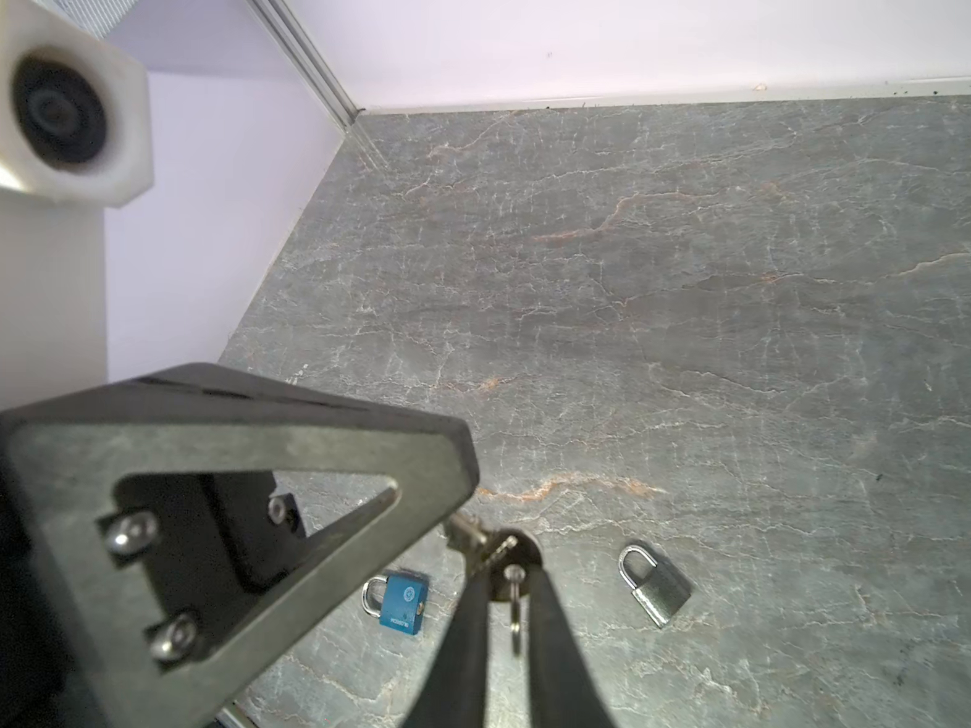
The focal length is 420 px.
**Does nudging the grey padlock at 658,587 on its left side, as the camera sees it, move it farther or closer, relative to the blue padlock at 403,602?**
farther

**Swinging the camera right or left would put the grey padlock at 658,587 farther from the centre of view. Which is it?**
left

